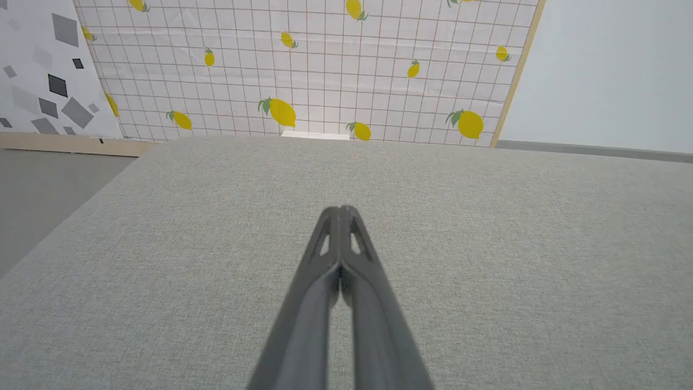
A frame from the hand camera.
what's the real distance the spot at pixel (x=603, y=106) to the spot at pixel (x=556, y=94)
A) 18.7 cm
B) 31.4 cm
A
How far are the spot at pixel (x=635, y=246) and the spot at pixel (x=231, y=282) from each other?
A) 68.7 cm
B) 38.8 cm
C) 21.9 cm
D) 12.3 cm
B
how far is the spot at pixel (x=499, y=318) from the spot at pixel (x=488, y=230) in real life
A) 4.8 cm
B) 19.9 cm
C) 9.7 cm
C
Looking at this photo, what's the depth of the spot at pixel (x=603, y=106)?
A) 206.4 cm
B) 110.4 cm
B
Which is nearer to the camera, would you say: the spot at pixel (x=488, y=230) or the spot at pixel (x=499, y=318)?
A) the spot at pixel (x=499, y=318)
B) the spot at pixel (x=488, y=230)
A
What depth does the camera see the spot at pixel (x=556, y=94) at?
A) 50.9 cm
B) 108.4 cm
B
depth check: the spot at pixel (x=635, y=246) vs the spot at pixel (x=530, y=130), which is farther
A) the spot at pixel (x=530, y=130)
B) the spot at pixel (x=635, y=246)
A
